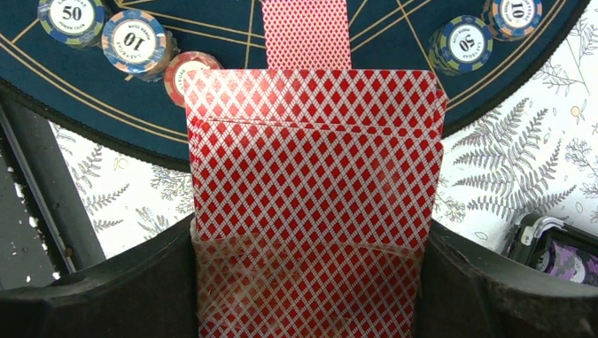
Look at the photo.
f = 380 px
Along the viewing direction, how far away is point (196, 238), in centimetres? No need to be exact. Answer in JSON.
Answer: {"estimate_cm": 11}
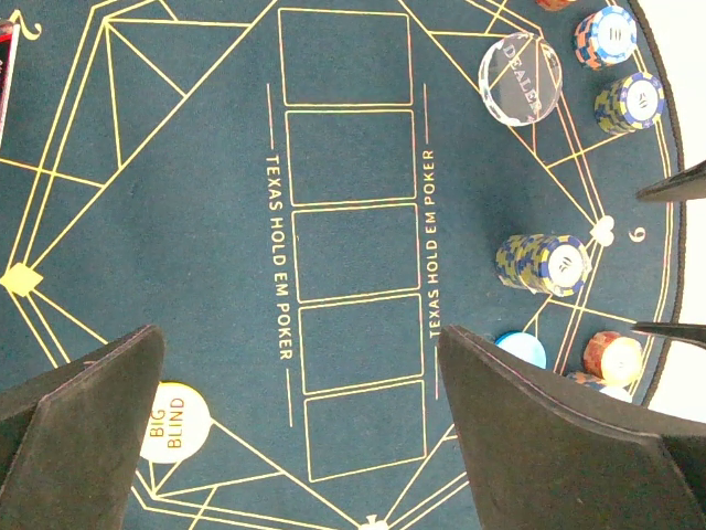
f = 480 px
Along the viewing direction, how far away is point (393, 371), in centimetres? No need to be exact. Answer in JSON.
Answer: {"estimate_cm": 34}
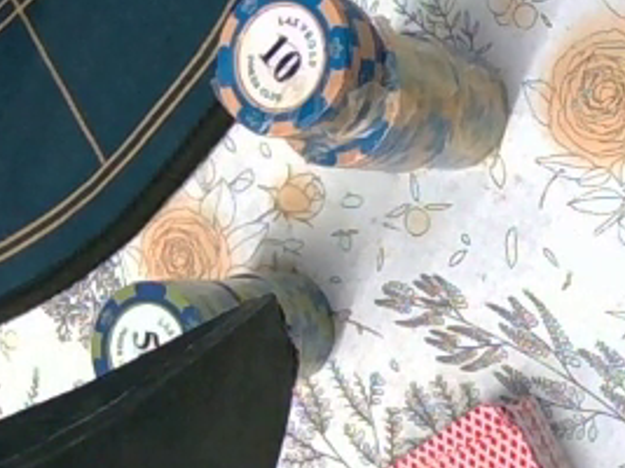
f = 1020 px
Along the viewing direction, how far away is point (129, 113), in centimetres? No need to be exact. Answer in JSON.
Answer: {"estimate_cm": 40}
